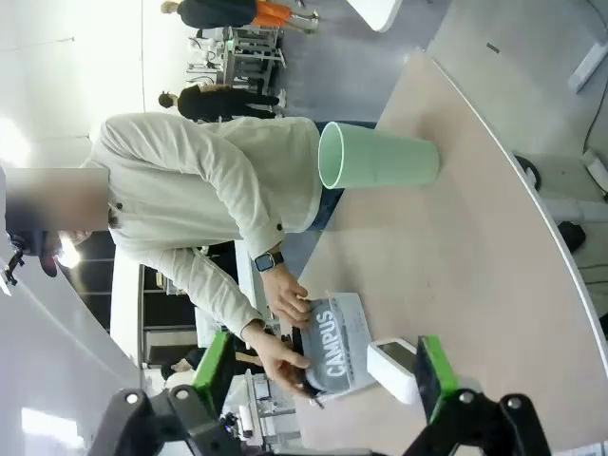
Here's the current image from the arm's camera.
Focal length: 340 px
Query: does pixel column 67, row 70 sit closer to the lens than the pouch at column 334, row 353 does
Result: nope
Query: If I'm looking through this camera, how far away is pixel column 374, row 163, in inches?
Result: The depth is 16.5 inches.
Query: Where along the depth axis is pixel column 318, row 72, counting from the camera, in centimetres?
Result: It's roughly 319.3 centimetres from the lens.
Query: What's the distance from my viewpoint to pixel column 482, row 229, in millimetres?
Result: That's 389 millimetres.
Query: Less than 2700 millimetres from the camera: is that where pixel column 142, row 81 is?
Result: nope
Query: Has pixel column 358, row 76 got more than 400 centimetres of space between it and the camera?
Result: nope
